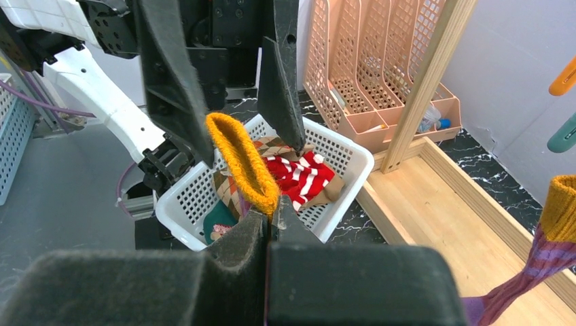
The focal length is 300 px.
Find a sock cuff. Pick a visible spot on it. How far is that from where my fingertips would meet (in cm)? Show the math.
Where the fingertips would meet: pixel (272, 201), depth: about 14.9 cm
Sock cuff: pixel (558, 213), depth: about 20.3 cm
Forward = object depth - fingertip depth = 20.3 - 14.9 = 5.4 cm
Right of the fingertips: about 19.6 cm
Down from the fingertips: about 1.5 cm
Total distance = sqrt(forward^2 + right^2 + down^2) = sqrt(5.4^2 + 19.6^2 + 1.5^2) = 20.4 cm
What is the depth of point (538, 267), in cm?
22.1
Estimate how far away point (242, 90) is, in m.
0.247
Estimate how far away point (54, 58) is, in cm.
42.7
